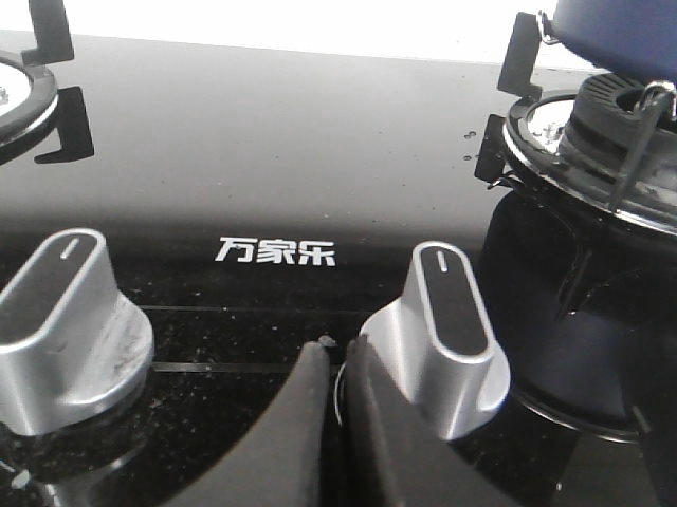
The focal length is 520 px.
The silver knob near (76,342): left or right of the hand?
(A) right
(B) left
(B) left
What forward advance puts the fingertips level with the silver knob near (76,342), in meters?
0.010 meters
